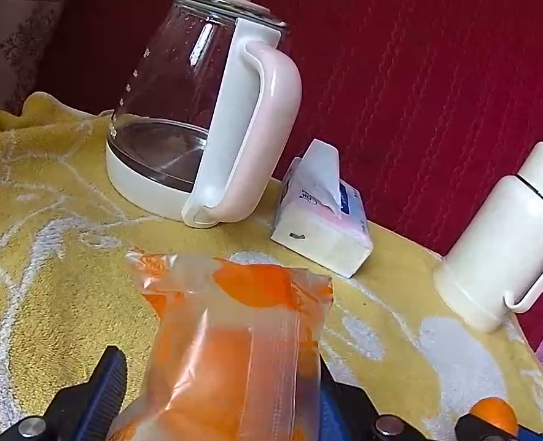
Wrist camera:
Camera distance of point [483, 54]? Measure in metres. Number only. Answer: 0.858
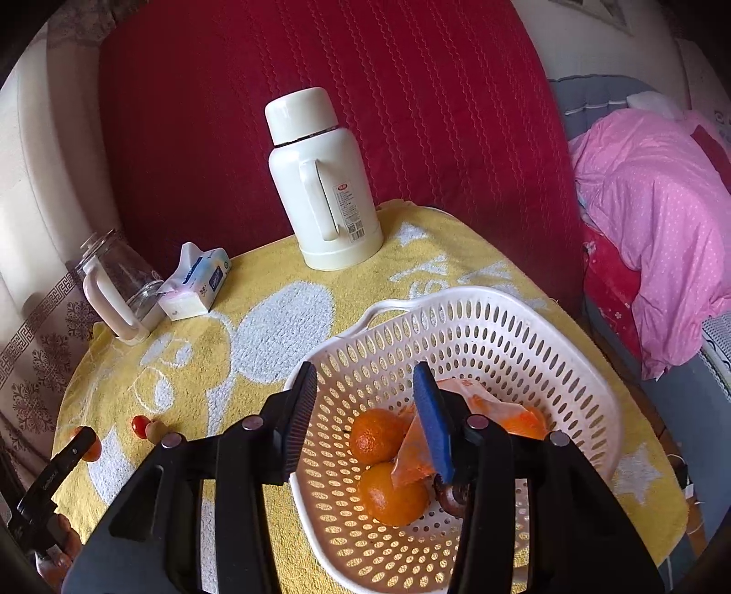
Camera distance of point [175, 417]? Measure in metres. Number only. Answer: 0.244
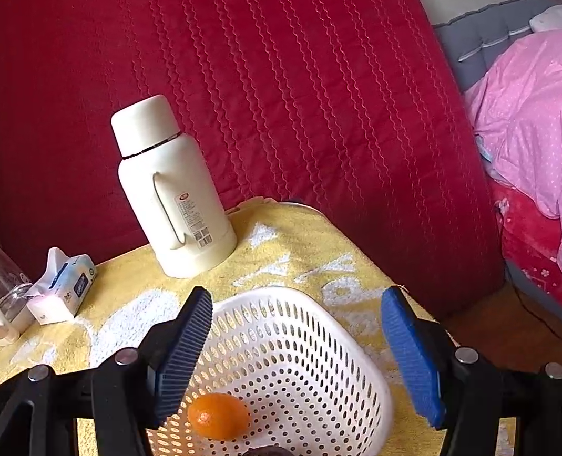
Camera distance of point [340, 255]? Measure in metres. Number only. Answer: 0.388
